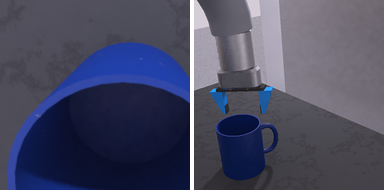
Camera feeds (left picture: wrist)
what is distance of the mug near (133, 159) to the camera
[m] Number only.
0.230
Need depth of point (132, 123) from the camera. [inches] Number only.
8.7
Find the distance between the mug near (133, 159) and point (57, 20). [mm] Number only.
111
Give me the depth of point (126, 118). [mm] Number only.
222
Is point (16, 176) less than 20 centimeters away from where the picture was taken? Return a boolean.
True
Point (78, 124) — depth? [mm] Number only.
228
